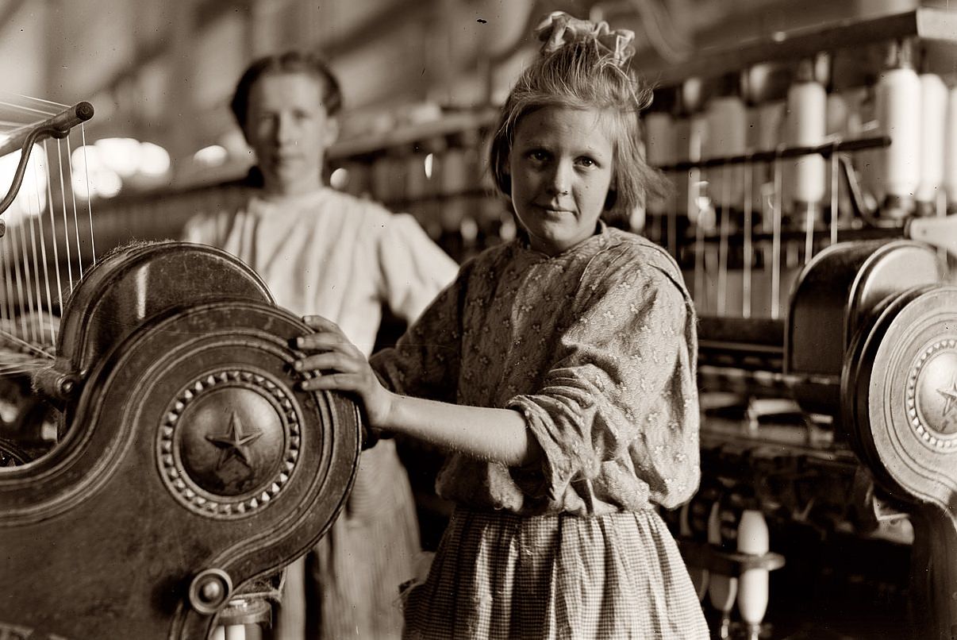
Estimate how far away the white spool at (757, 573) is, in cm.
196.4
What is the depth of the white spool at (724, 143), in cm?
248.8
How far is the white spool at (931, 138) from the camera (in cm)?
210.5
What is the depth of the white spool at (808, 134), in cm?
227.3
